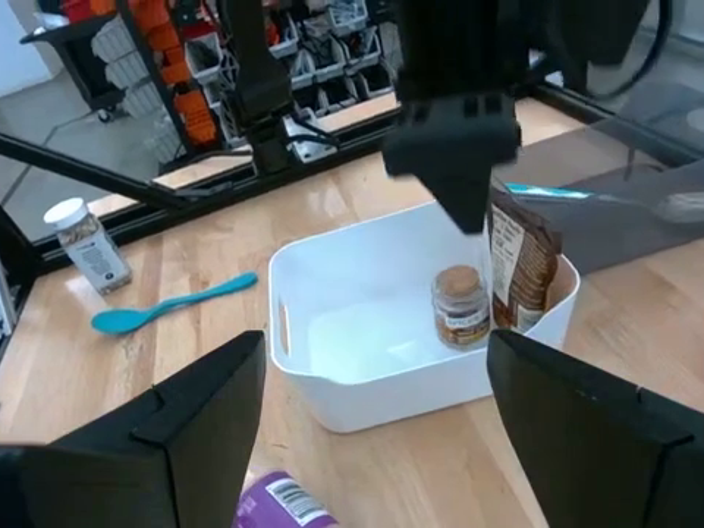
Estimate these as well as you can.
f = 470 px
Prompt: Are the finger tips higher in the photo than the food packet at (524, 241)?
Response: no

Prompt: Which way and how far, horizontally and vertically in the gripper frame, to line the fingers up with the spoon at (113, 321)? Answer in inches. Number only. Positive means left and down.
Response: (9.3, 6.7)

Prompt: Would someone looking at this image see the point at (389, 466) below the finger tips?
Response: yes

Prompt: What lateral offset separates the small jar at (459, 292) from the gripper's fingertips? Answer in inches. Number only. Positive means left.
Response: -3.1

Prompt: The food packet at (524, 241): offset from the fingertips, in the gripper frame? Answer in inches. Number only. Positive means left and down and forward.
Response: (-4.2, 1.2, 6.9)

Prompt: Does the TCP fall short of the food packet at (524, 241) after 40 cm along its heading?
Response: no

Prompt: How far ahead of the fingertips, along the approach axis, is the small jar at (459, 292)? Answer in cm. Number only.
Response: 20.6

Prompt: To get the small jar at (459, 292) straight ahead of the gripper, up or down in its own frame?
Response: down

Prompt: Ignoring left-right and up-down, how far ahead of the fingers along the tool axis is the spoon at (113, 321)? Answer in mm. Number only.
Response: 342

